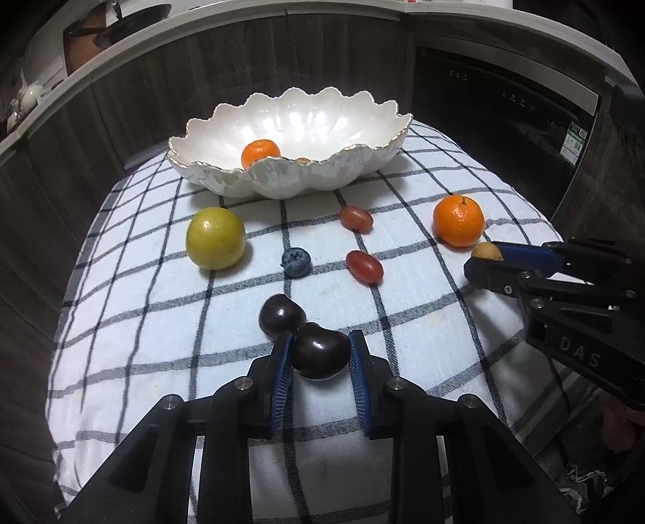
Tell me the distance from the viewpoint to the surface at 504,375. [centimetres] 11.6 cm
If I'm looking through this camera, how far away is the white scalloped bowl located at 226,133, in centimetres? 30.4 cm
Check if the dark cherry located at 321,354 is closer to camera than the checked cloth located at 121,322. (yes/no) yes
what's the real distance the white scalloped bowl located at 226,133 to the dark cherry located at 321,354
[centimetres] 34.4 cm
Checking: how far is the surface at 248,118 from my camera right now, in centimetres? 32.0 cm
